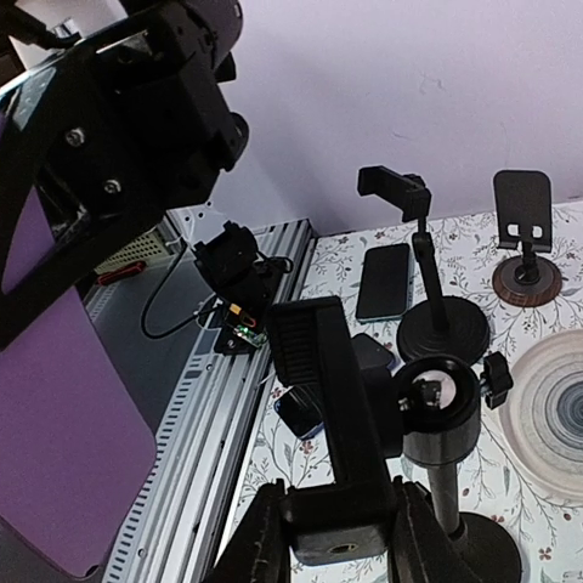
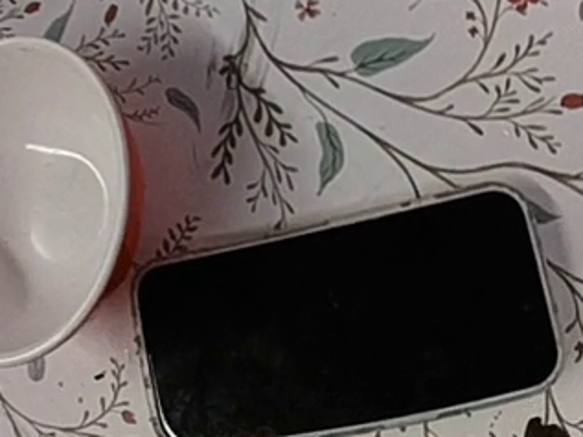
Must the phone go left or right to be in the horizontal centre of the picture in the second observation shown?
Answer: Left.
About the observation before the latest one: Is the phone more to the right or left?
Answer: Right.
